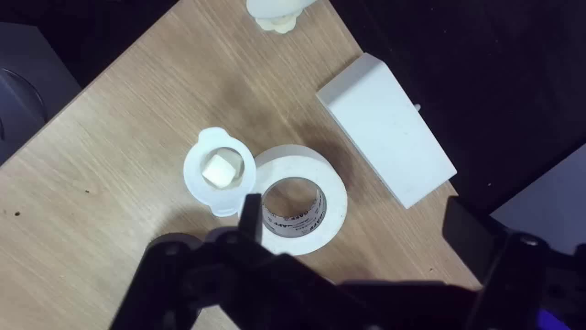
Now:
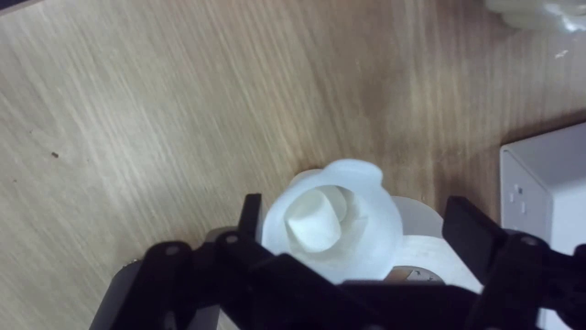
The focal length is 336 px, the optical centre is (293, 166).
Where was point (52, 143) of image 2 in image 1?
[83, 185]
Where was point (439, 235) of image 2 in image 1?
[294, 154]
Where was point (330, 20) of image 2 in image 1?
[189, 70]
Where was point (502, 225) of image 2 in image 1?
[350, 139]
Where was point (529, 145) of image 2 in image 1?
[329, 88]
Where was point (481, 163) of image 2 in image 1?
[314, 108]
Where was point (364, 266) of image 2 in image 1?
[249, 181]
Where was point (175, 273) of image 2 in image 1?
on the gripper
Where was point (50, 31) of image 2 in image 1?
[65, 129]
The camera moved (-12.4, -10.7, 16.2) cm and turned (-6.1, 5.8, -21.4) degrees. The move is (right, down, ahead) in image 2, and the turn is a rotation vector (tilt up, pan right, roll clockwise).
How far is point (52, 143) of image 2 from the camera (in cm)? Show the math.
Same point in image 1: (83, 185)
Lens distortion: small
Without the rotation = (83, 185) rotated by (6.1, -5.8, 21.4) degrees = (45, 59)
Disparity in y = 59 - 143 = -84 px
Pixels from centre = 59 - 166 = -107 px
Depth = (focal length · move down - pixels from centre · move ahead) / disparity = (336 · (-10.7) - (-107) · 16.2) / (-84) = (-3595.2 - (-1733.4)) / (-84) = -1861.8 / (-84) = 22.2 cm
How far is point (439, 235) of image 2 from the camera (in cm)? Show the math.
Same point in image 1: (294, 154)
Lens distortion: small
Without the rotation = (294, 154) rotated by (6.1, -5.8, 21.4) degrees = (272, 113)
Disparity in x = 272 - 439 = -167 px
Pixels from centre = 272 - 293 = -21 px
Depth = (focal length · move right - pixels from centre · move ahead) / disparity = (336 · (-12.4) - (-21) · 16.2) / (-167) = (-4166.4 - (-340.2)) / (-167) = -3826.2 / (-167) = 22.9 cm
